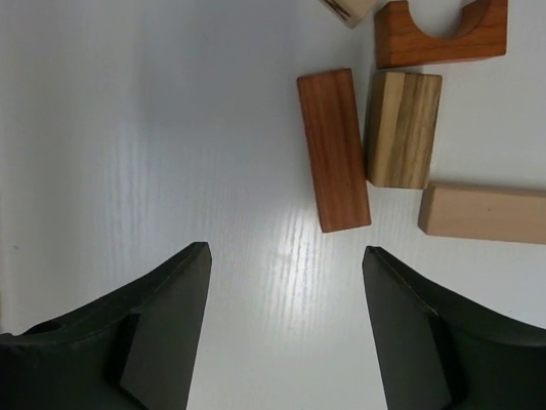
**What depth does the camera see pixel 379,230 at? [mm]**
247 mm

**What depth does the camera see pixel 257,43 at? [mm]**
222 mm

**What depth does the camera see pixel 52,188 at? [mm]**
242 mm

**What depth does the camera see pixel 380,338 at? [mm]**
124 mm

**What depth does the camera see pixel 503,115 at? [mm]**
230 mm

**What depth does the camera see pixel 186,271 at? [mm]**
122 mm

